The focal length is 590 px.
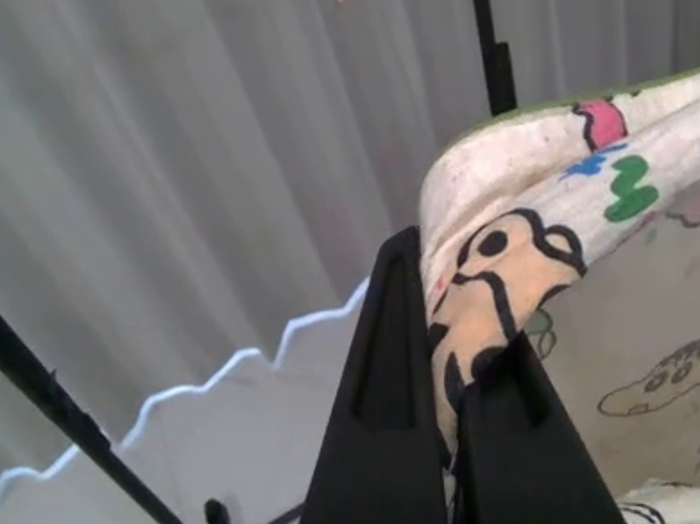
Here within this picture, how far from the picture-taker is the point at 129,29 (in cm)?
110.1

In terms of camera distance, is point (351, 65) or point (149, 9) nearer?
point (149, 9)

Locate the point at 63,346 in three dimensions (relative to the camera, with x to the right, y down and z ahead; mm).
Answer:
(-635, 188, 1316)

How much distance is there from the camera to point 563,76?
5.142ft

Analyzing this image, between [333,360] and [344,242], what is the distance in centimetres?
30.5

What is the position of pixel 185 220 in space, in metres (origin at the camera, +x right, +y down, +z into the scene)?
(-0.363, -0.091, 1.308)

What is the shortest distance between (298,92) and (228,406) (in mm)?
768

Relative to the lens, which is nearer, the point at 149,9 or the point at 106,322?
the point at 149,9

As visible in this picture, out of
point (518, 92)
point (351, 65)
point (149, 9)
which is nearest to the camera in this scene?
point (149, 9)

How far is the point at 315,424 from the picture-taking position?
1315 millimetres

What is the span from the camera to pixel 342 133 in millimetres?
1364

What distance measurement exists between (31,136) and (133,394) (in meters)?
0.671

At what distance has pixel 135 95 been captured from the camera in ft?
3.798

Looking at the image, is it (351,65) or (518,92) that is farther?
(518,92)

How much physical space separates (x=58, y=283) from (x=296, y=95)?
65.2 centimetres

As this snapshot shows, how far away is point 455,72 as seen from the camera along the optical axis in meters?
1.412

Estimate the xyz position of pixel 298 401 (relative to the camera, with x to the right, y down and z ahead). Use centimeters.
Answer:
(-12.1, 33.4, 138.9)

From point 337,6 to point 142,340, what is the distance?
34.88 inches

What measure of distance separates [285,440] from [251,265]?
1.386ft

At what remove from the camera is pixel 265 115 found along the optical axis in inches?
50.45

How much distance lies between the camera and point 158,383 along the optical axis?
58.81 inches

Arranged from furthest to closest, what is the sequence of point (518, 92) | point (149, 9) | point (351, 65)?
point (518, 92)
point (351, 65)
point (149, 9)

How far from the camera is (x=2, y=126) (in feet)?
3.570
